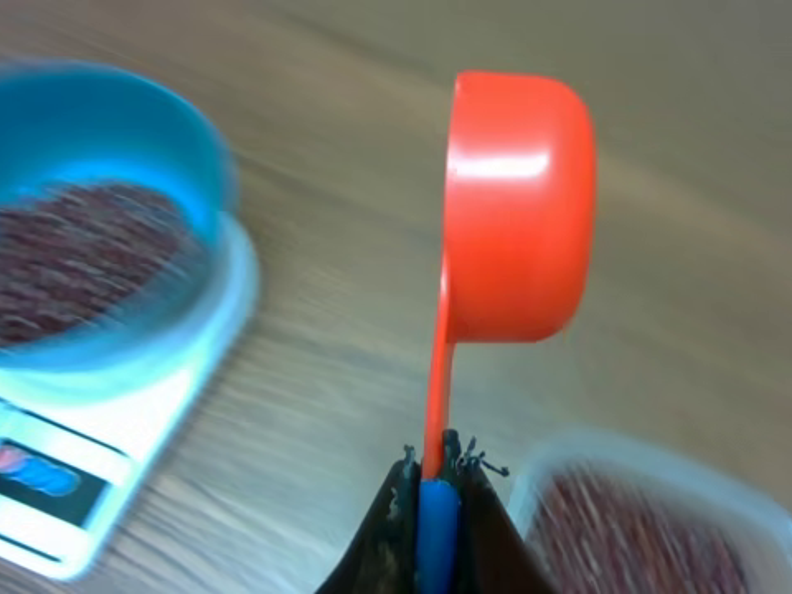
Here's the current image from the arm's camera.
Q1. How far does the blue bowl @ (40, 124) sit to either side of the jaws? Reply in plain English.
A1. From here, 23 centimetres left.

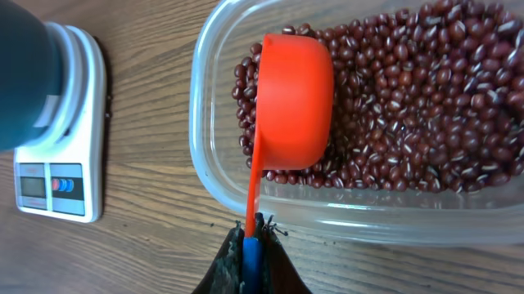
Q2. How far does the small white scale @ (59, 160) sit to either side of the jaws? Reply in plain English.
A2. From here, 22 centimetres left.

